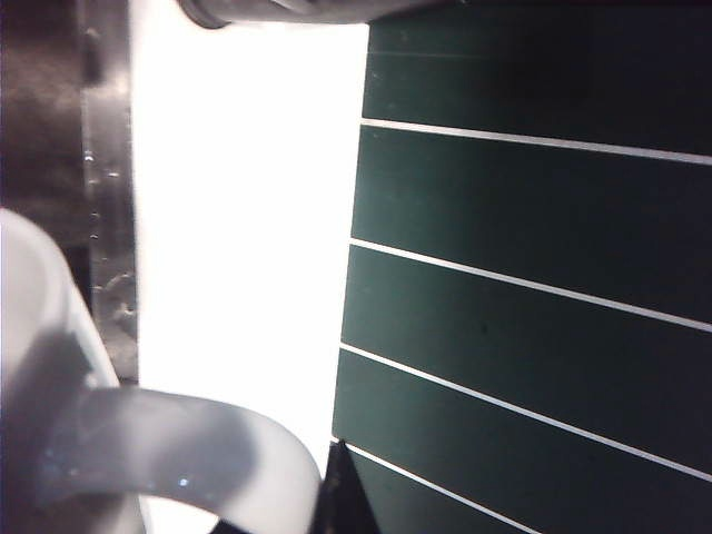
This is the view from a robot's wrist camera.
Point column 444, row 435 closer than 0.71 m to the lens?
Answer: Yep.
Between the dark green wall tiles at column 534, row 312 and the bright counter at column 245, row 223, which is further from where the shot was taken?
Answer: The bright counter.
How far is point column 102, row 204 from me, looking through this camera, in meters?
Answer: 0.233 m.
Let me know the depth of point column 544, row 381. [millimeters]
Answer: 291 mm.
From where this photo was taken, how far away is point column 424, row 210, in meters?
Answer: 0.303 m.
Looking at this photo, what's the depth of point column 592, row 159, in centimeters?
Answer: 25.7 cm.
